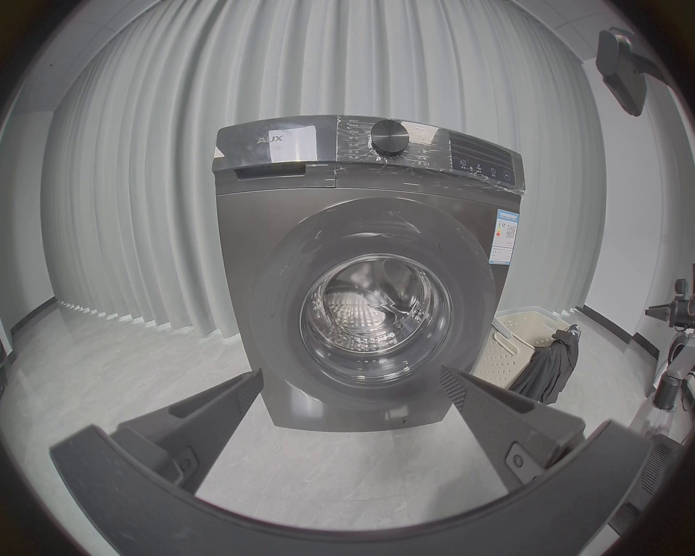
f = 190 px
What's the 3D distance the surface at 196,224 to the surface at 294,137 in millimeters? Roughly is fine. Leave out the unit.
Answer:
839
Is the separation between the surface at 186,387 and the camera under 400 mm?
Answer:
No
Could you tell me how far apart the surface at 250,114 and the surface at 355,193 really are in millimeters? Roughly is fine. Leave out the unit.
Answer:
824
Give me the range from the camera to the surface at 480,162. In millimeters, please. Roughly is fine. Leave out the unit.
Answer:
256
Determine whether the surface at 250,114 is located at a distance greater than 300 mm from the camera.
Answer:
Yes
